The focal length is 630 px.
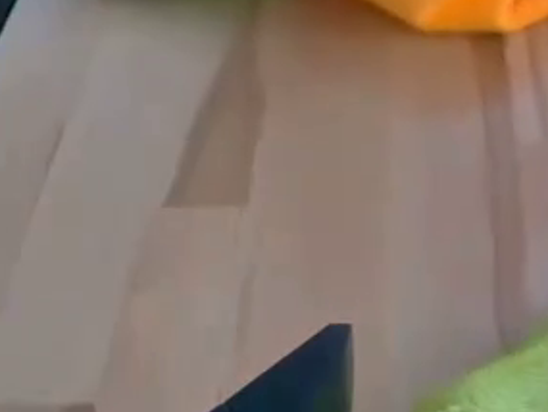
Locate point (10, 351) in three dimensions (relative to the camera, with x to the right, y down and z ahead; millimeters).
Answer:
(-85, 48, 222)

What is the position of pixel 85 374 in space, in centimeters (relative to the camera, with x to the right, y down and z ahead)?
(-5.8, 5.4, 20.9)

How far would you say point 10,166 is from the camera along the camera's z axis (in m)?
0.28

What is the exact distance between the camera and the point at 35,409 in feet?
0.68

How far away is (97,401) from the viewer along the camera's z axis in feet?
0.66

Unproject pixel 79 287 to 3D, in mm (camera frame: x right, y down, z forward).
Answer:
(-65, 29, 230)

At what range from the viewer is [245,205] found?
0.23 meters

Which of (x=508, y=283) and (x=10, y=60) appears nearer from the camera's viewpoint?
(x=508, y=283)

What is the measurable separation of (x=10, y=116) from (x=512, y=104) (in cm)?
21.1

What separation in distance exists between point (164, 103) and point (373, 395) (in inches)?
6.11

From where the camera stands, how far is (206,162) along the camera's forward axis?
9.76 inches

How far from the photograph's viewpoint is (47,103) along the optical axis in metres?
0.29

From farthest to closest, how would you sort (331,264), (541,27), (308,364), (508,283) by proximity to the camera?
(541,27) > (331,264) > (508,283) > (308,364)

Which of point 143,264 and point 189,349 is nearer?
point 189,349

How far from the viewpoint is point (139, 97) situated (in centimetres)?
28.0

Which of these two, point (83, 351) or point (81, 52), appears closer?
point (83, 351)

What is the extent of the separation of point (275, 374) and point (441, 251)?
0.419 feet

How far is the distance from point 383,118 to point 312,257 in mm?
64

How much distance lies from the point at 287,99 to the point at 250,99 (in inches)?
0.61

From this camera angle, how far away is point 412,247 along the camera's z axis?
201 millimetres

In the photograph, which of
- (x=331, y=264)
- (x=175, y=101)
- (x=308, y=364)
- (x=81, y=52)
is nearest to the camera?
(x=308, y=364)

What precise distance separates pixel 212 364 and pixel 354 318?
46mm

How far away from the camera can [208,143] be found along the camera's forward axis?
9.96 inches
